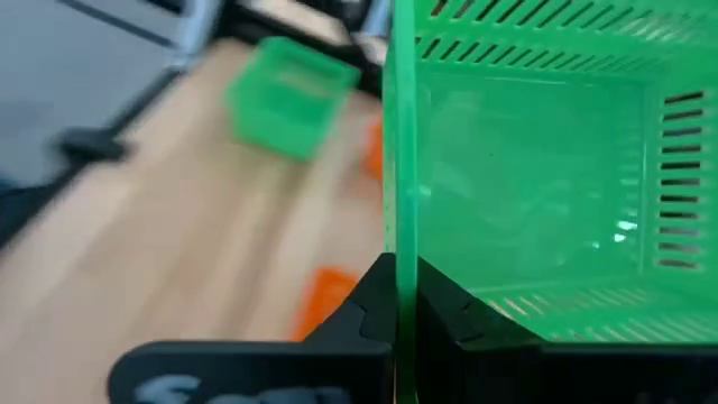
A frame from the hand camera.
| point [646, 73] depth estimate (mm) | 212 |
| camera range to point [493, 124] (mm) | 199 |
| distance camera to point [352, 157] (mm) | 443 |
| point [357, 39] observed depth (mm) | 492 |
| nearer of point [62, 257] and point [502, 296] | point [502, 296] |
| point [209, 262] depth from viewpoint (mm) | 309 |
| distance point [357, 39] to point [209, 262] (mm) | 352 |
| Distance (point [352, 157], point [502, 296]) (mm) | 283 |
